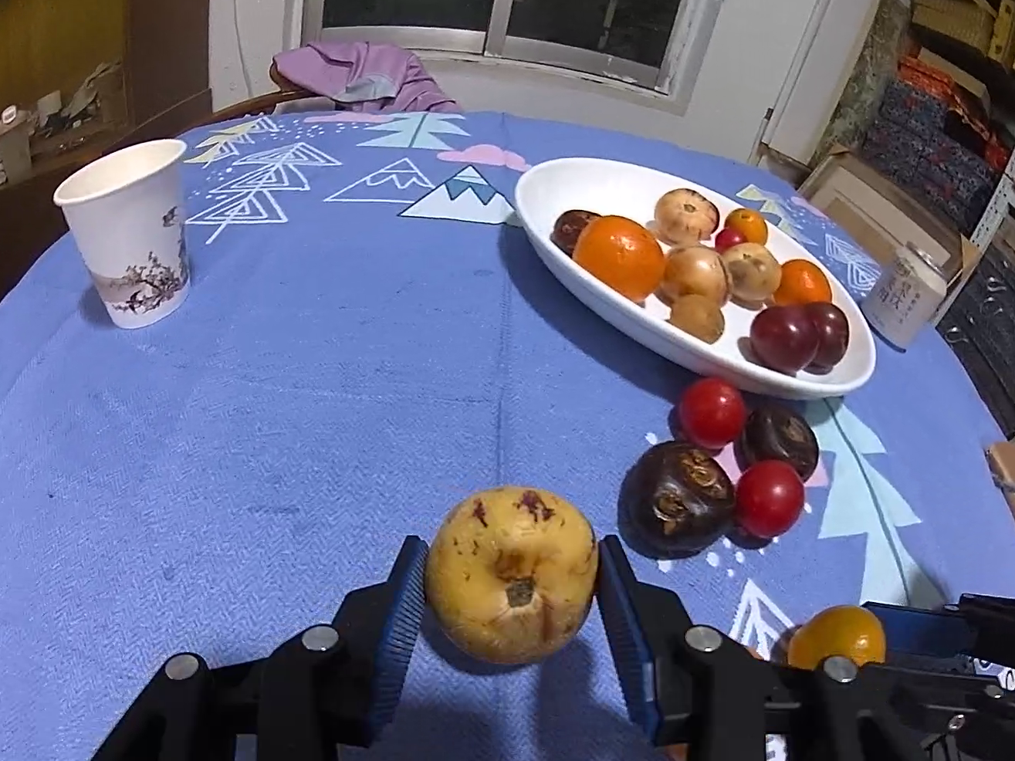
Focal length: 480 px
Moving the cup toward the cloth at pixel (x=286, y=426): is that a move to the left or to the right in this view?
1. left
2. right
2
So in this shot, is the yellow fruit at pixel (x=512, y=574) right or left of the cloth at pixel (x=286, y=426)?
1. right
2. left
1
Does moving the cloth at pixel (x=286, y=426) to where the yellow fruit at pixel (x=512, y=574) is mean moving it farther from the camera or closer to the camera?
1. closer
2. farther
1
In terms of width, is the yellow fruit at pixel (x=512, y=574) smaller than 9.2cm?
1. No
2. Yes
2
The cup doesn't move, so does the yellow fruit at pixel (x=512, y=574) have to travel farther from the camera or closer to the camera to get to it?
1. farther
2. closer
1
To bring the cup over to the yellow fruit at pixel (x=512, y=574), does the robot need to move it down or up in the image?
1. down
2. up
1
